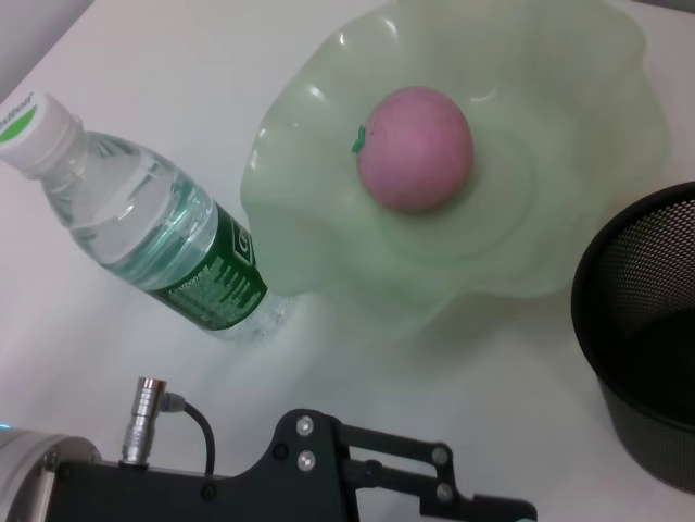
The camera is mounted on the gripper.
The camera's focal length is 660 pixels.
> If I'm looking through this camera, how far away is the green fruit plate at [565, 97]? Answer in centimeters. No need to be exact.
~35 centimeters
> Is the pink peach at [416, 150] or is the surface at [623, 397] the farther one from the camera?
the pink peach at [416, 150]
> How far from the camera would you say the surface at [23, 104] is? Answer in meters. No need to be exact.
~0.26 meters
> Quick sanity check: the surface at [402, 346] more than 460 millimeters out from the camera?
no
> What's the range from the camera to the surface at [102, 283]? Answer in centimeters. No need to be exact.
~47 centimeters
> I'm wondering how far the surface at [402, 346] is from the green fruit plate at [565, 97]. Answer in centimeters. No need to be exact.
~16 centimeters
